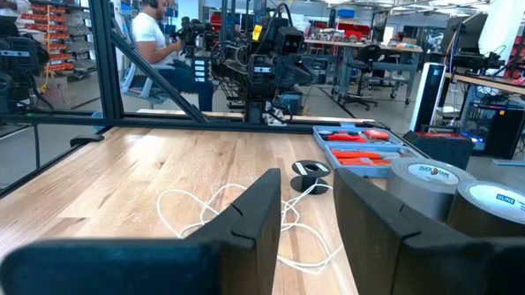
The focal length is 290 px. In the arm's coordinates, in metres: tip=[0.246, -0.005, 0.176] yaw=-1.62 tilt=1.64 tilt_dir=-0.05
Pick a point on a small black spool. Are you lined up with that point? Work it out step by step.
Small black spool: at (316, 170)
Spot straight below the gripper: below the image
Error right in the image ≈ 0.063 m
Error up in the image ≈ 0.363 m
Image right, in the arm's axes = (cos(yaw), sin(yaw)) = (cos(-1.62), sin(-1.62)) = (-0.049, -0.999)
Image up, in the arm's axes = (-sin(yaw), cos(yaw)) = (0.999, -0.049)
Move = error right · image right + error up · image up = 0.063 · (-0.049, -0.999) + 0.363 · (0.999, -0.049) = (0.360, -0.081) m
New position = tip + move = (0.246, -0.005) + (0.360, -0.081) = (0.606, -0.086) m
Distance to move = √(0.360² + (-0.081)²) = 0.369 m
Lined up (within 0.02 m)? 0.369 ≥ 0.02, so no
